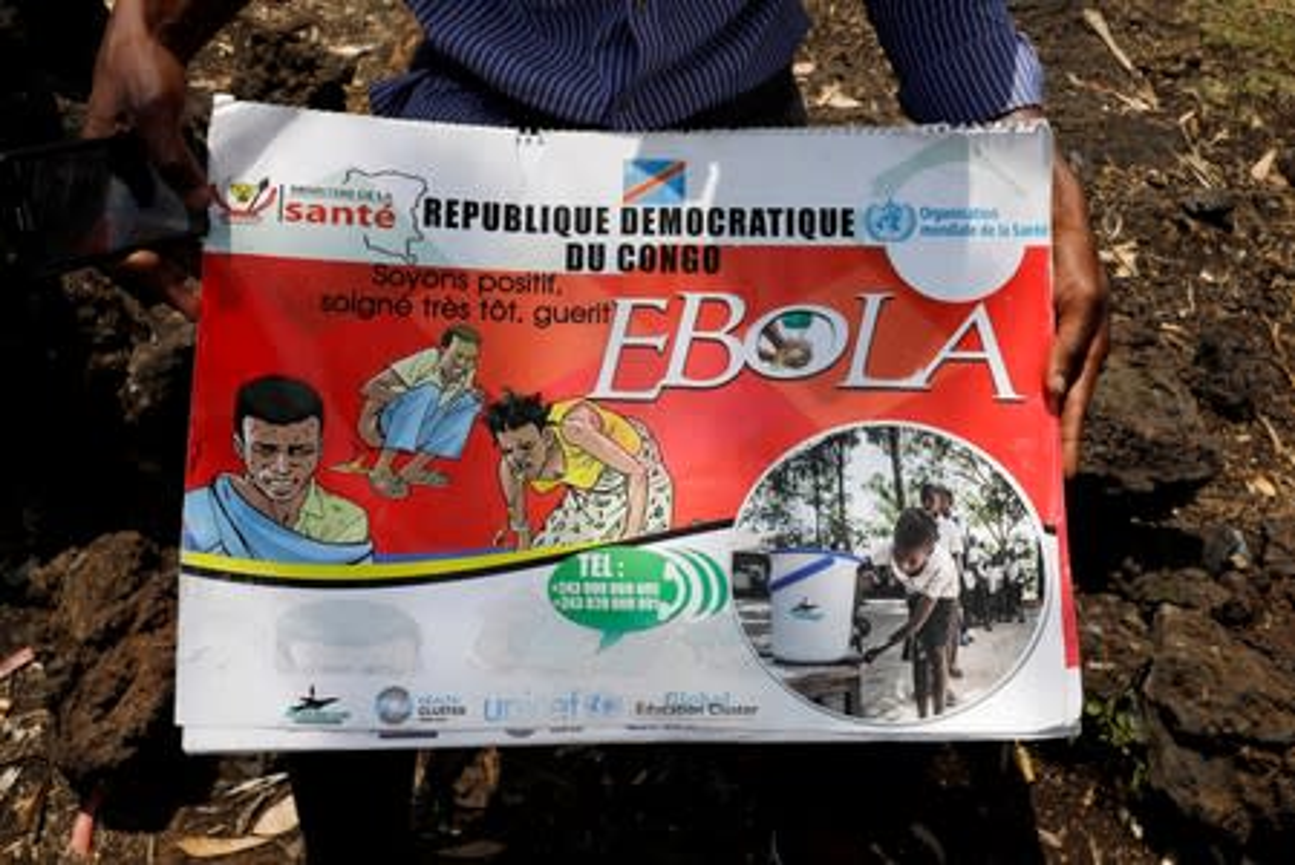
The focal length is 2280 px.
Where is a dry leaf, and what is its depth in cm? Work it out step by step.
Position in the image: (217, 846)
Edge pixels: (180, 846), (269, 840)
Span in pixels = √((269 − 180)² + (846 − 840)²) = 89 px
True span ≈ 6.1 cm
Depth = focal length × true span / span in pixels = 2280 × 6.1 / 89 = 156.3 cm
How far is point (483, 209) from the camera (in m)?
1.16
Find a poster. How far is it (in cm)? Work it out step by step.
Position in the image: (618, 439)
Edge pixels: (194, 431), (1059, 448)
Span in pixels = √((1059 − 194)² + (448 − 431)²) = 865 px
True span ≈ 44.3 cm
Depth = focal length × true span / span in pixels = 2280 × 44.3 / 865 = 116.8 cm
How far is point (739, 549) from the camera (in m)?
1.17
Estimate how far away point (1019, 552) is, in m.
1.17
